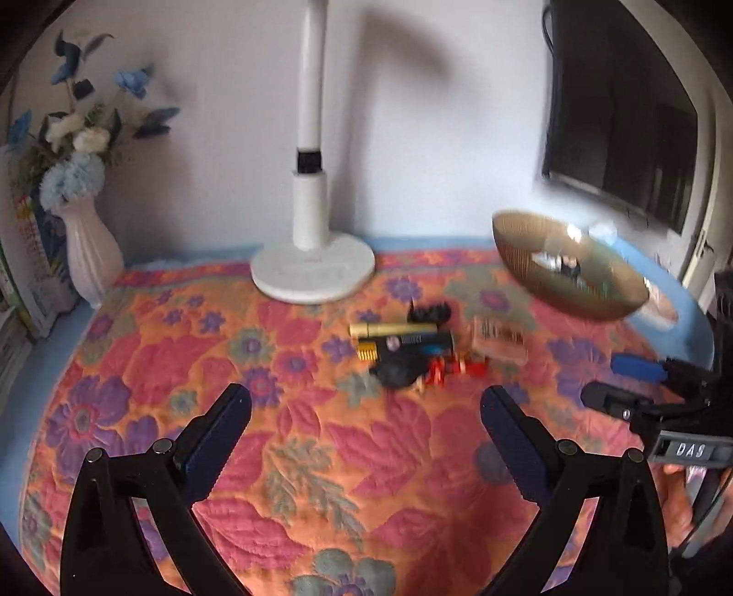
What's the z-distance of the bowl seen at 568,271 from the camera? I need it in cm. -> 35.5 centimetres
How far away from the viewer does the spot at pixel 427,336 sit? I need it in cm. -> 23.4 centimetres
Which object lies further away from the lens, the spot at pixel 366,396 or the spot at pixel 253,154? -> the spot at pixel 253,154
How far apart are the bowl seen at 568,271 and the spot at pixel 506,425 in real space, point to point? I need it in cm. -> 39.9 centimetres
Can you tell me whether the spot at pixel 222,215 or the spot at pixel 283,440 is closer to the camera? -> the spot at pixel 283,440
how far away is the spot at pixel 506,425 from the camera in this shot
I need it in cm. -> 8.2 centimetres
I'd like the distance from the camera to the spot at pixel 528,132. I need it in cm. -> 38.4 centimetres
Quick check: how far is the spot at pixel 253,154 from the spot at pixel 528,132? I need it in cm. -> 48.2 centimetres
